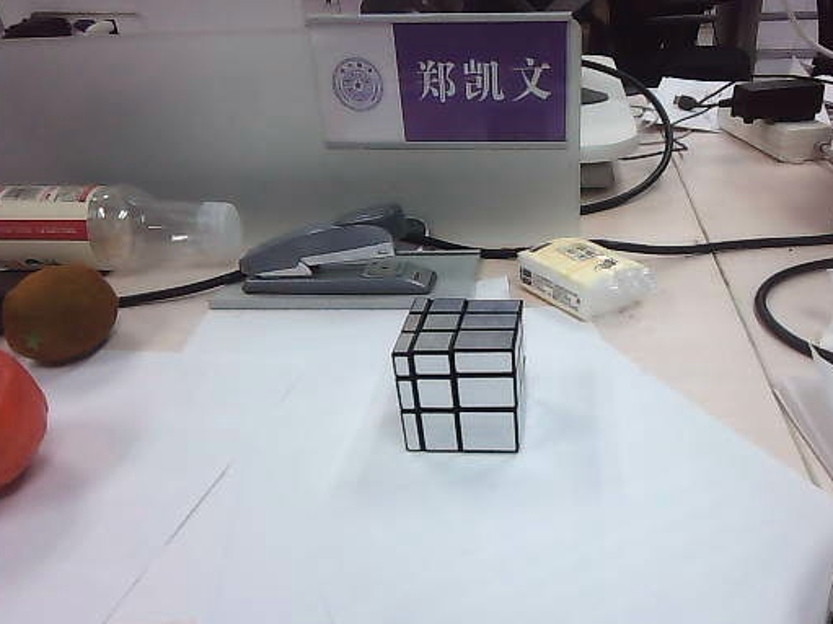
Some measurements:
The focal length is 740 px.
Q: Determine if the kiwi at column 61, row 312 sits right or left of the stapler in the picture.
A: Left
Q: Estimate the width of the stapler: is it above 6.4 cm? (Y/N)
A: N
